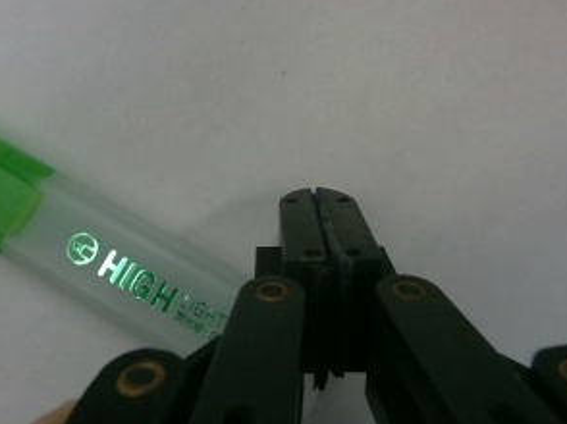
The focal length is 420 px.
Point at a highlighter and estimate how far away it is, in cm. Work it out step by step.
Location: (64, 241)
Edges: (32, 270), (80, 184)
Span in pixels = √((80 − 32)² + (270 − 184)²) = 98 px
True span ≈ 2.8 cm
Distance = focal length × true span ÷ span in pixels = 420 × 2.8 ÷ 98 = 12.0 cm
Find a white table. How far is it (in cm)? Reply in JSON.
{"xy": [496, 89], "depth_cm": 14.5}
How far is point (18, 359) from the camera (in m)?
0.122
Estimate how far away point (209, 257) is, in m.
0.129
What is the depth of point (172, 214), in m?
0.131
